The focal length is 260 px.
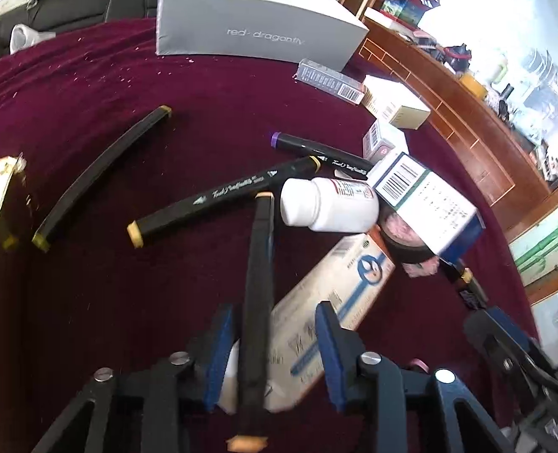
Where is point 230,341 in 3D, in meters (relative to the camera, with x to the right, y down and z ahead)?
(-0.020, 0.046, 0.095)

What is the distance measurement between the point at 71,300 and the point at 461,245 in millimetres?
222

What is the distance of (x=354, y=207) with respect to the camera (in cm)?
15.5

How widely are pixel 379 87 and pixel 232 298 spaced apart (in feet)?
1.063

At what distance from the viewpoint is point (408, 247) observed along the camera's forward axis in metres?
0.164

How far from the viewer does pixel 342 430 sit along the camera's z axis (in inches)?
4.30

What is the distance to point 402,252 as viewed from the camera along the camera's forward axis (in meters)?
0.167

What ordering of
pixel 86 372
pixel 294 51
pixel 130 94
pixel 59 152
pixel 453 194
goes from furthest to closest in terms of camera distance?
pixel 294 51
pixel 130 94
pixel 59 152
pixel 453 194
pixel 86 372

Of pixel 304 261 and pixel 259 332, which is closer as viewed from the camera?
pixel 259 332

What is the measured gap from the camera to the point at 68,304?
0.332 feet

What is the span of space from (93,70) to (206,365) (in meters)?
0.347

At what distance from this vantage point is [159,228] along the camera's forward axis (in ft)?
0.438

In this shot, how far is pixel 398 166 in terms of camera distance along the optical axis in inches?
6.10

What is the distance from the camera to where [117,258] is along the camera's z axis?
12.5cm

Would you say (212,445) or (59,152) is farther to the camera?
(59,152)

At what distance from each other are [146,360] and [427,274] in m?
0.198

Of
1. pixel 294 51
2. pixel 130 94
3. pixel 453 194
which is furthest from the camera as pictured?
pixel 294 51

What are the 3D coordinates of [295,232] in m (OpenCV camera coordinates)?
(0.011, 0.004, 0.173)

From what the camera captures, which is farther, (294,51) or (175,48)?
(294,51)

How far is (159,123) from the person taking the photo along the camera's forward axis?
0.602ft

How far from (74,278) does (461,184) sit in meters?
0.449

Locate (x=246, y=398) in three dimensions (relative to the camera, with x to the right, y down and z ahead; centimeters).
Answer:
(-1.2, 6.7, 8.4)

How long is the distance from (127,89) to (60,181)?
0.131 metres
